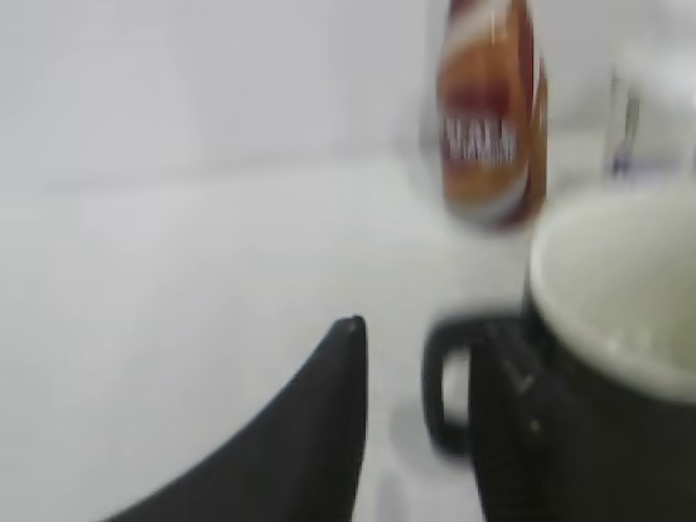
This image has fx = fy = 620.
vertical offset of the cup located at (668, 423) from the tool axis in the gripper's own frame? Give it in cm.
Go 2.1 cm down.
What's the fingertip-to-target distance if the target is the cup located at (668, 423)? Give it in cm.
It measures 6.2 cm.
